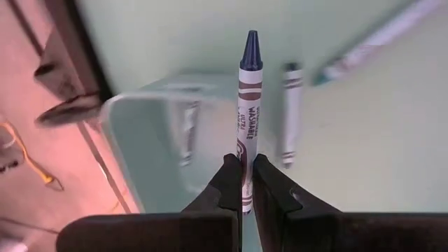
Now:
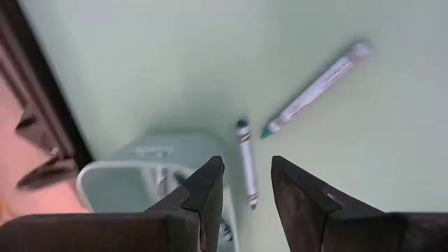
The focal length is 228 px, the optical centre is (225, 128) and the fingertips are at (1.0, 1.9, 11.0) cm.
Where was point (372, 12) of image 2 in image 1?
out of view
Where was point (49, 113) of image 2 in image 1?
[75, 47]
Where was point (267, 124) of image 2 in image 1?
[323, 68]
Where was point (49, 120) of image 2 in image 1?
[74, 56]
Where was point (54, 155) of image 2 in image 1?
[76, 94]
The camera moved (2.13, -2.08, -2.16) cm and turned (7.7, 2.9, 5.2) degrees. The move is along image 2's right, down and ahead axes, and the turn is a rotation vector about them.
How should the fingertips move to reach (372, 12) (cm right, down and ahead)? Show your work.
Match in image 1: out of view, so can't triangulate
Depth by eye ≈ 12.7 cm
Right of the camera = (x - centre x) · depth / focal length = (372 - 225) · 12.7 / 228 = 8.2 cm
Down from the camera = (y - centre y) · depth / focal length = (12 - 128) · 12.7 / 228 = -6.5 cm
From the fingertips = (right, down, depth) - fingertips = (8.2, -6.5, 12.7) - (1.0, 1.9, 11.0) = (7.2, -8.4, 1.7) cm
Between the fingers? no
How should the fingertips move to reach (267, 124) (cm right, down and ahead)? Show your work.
Match in image 1: (323, 68)
Lens distortion: small
Corrected for the turn = (323, 68) rotated by (-7.7, -2.9, -5.2) degrees = (303, 93)
Parallax in x = 303 - 267 = 36 px
Pixels from centre = 303 - 225 = 78 px
Depth = (focal length · move right - pixels from centre · move ahead) / parallax = (228 · 2.13 - 78 · (-2.16)) / 36 = (485.64 - (-168.48)) / 36 = 654.12 / 36 = 18.2 cm
Right of the camera = (x - centre x) · depth / focal length = (267 - 225) · 18.2 / 228 = 3.4 cm
Down from the camera = (y - centre y) · depth / focal length = (124 - 128) · 18.2 / 228 = -0.3 cm
From the fingertips = (right, down, depth) - fingertips = (3.4, -0.3, 18.2) - (1.0, 1.9, 11.0) = (2.4, -2.2, 7.2) cm
Between the fingers? no
